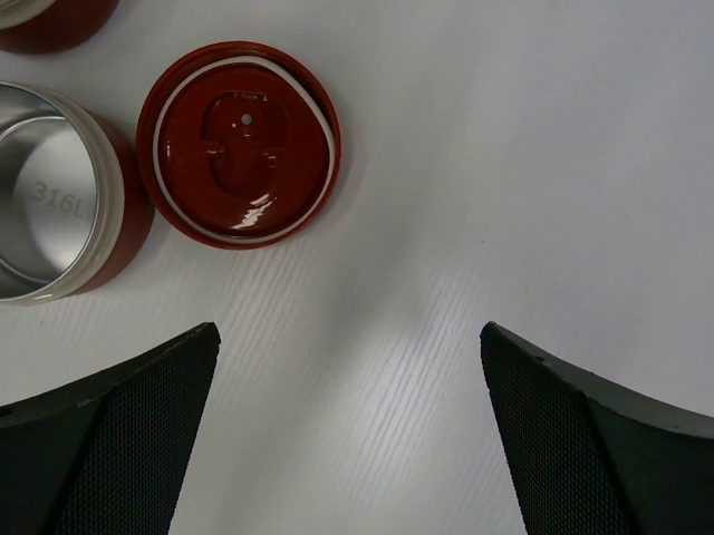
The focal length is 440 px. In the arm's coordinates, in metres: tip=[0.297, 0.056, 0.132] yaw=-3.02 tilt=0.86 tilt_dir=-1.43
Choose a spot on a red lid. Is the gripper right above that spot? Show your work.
Red lid: at (239, 133)
Spot straight below the gripper: (350, 301)
Gap right in the image ≈ -0.066 m
Gap up in the image ≈ 0.098 m
Image right, in the arm's axes = (cos(yaw), sin(yaw)) = (cos(-3.02), sin(-3.02)) = (-0.993, -0.121)
Image up, in the arm's axes = (-sin(yaw), cos(yaw)) = (0.121, -0.993)
Move = gap right × image right + gap up × image up = -0.066 × (-0.993, -0.121) + 0.098 × (0.121, -0.993) = (0.077, -0.089) m
Goal = tip + move = (0.297, 0.056) + (0.077, -0.089) = (0.374, -0.033) m
Distance to move = √(0.077² + (-0.089)²) = 0.118 m
Lined up (within 0.02 m)? 0.118 ≥ 0.02, so no
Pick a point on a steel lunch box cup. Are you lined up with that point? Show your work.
Steel lunch box cup: at (75, 206)
Spot straight below the gripper: (350, 301)
Gap right in the image ≈ -0.169 m
Gap up in the image ≈ 0.055 m
Image right, in the arm's axes = (cos(yaw), sin(yaw)) = (cos(-3.02), sin(-3.02)) = (-0.993, -0.121)
Image up, in the arm's axes = (-sin(yaw), cos(yaw)) = (0.121, -0.993)
Move = gap right × image right + gap up × image up = -0.169 × (-0.993, -0.121) + 0.055 × (0.121, -0.993) = (0.174, -0.034) m
Goal = tip + move = (0.297, 0.056) + (0.174, -0.034) = (0.471, 0.022) m
Distance to move = √(0.174² + (-0.034)²) = 0.177 m
Lined up (within 0.02 m)? 0.177 ≥ 0.02, so no
